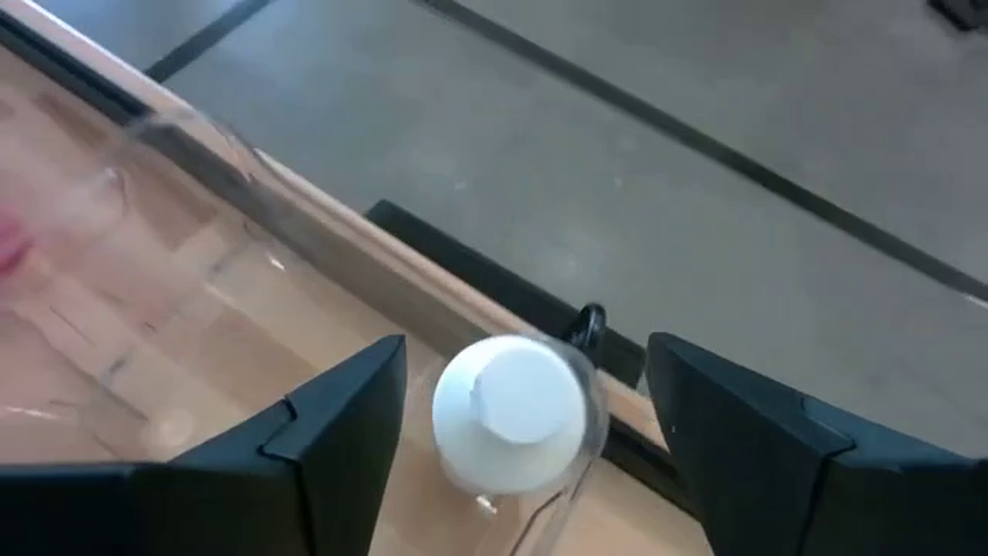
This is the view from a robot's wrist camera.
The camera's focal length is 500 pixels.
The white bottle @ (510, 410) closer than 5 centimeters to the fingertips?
Yes
